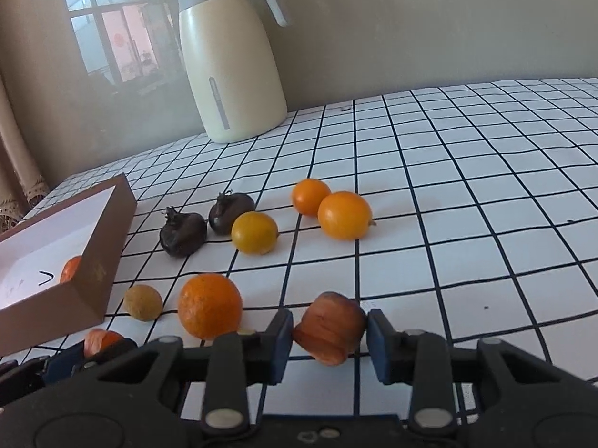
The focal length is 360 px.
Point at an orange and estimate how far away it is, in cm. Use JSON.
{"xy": [210, 306], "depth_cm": 18.0}
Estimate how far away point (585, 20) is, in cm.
42.5
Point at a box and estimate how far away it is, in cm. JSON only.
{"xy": [27, 267], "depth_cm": 32.4}
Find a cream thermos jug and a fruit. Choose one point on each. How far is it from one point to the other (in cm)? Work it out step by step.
Cream thermos jug: at (231, 67), depth ~ 42.8 cm
Fruit: at (255, 231), depth ~ 24.4 cm
Difference across the image ~ 23.6 cm
Depth difference = 42.8 - 24.4 = 18.4 cm
Distance = sqrt(difference across the image**2 + depth difference**2) = sqrt(23.6**2 + 18.4**2) = 29.9 cm
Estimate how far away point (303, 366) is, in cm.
17.1
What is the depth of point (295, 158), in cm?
39.1
